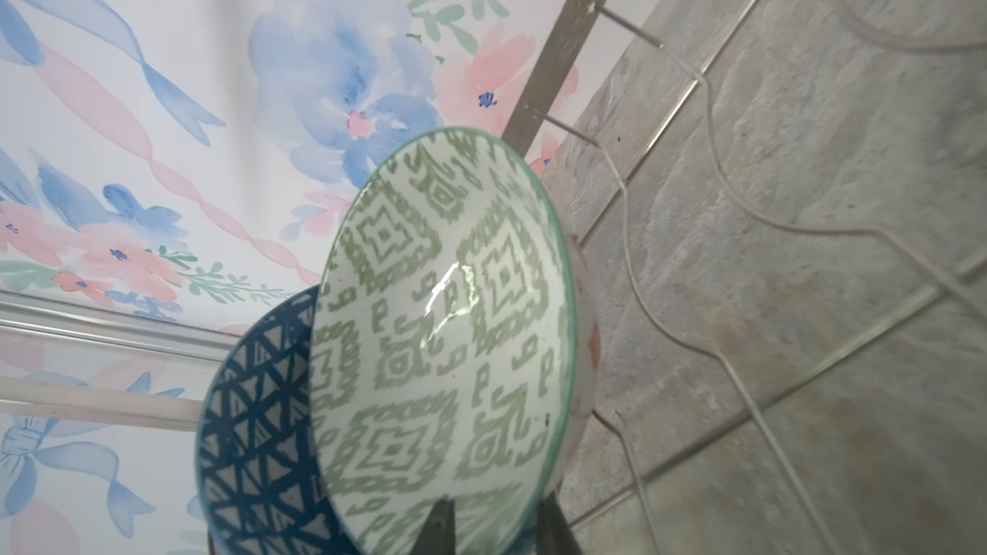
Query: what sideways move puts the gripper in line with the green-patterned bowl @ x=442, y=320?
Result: 1.8 centimeters to the left.
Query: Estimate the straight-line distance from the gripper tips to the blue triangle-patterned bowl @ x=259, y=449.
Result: 8.7 centimeters.
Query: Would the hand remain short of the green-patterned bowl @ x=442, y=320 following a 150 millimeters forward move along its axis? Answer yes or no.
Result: No.
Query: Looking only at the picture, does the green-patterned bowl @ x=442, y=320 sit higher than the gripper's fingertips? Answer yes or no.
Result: Yes.
